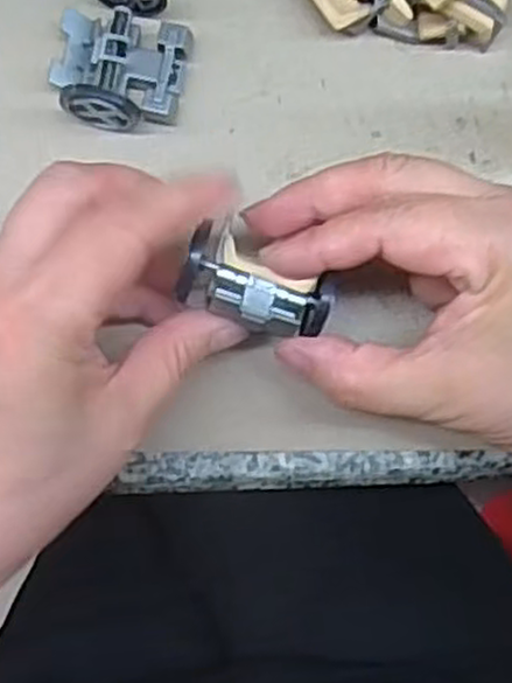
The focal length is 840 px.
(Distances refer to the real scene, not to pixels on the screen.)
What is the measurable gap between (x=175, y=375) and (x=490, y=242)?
0.098 meters

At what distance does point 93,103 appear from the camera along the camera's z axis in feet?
0.950

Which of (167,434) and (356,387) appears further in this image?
(167,434)

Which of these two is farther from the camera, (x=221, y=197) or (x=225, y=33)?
(x=225, y=33)

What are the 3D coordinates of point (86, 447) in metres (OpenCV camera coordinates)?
(-0.048, 0.030, 0.235)

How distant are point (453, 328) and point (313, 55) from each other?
125 millimetres

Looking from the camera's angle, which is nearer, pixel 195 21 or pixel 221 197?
pixel 221 197

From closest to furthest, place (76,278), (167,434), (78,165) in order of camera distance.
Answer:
(76,278) < (78,165) < (167,434)

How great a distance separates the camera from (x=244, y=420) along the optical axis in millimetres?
298

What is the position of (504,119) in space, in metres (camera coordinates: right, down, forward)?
(0.089, -0.079, 0.320)

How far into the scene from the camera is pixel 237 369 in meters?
0.299

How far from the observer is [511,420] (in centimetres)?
25.3

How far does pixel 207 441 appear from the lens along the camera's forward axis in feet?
0.972

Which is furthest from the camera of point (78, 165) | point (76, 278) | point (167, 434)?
point (167, 434)

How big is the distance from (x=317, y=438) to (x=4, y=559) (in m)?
0.118

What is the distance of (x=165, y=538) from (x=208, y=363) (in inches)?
6.38

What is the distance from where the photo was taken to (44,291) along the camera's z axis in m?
0.218

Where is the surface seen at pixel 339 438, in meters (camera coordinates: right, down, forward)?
(0.030, 0.035, 0.299)

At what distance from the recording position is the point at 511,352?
0.246 metres

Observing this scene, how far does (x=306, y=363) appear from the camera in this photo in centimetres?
26.3

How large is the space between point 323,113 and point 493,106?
0.204ft

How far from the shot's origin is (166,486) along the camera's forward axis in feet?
0.968
